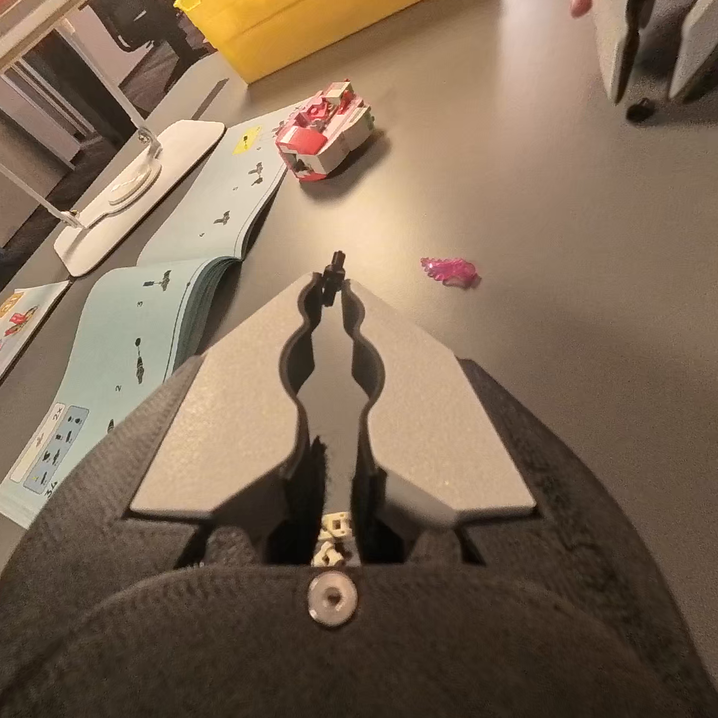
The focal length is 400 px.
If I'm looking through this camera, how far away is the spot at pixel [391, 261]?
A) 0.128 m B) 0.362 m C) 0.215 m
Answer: C) 0.215 m
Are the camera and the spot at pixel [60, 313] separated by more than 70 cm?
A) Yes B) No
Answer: B) No
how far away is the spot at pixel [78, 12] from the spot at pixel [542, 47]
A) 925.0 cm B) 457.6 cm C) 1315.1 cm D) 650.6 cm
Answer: B) 457.6 cm
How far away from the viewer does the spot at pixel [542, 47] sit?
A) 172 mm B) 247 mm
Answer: B) 247 mm
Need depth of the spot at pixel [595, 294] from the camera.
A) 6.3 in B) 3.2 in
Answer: A) 6.3 in
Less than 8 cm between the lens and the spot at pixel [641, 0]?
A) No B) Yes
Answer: A) No
